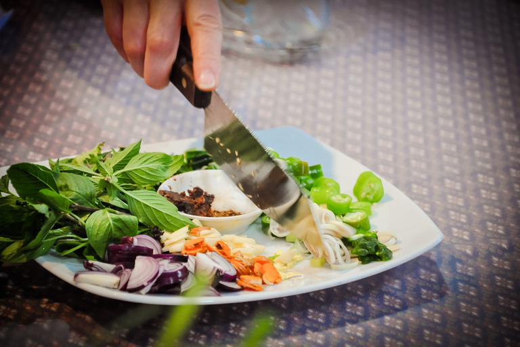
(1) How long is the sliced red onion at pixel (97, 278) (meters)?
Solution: 0.029
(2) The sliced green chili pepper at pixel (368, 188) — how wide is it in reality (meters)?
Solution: 0.025
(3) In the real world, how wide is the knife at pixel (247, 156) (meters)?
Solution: 0.033
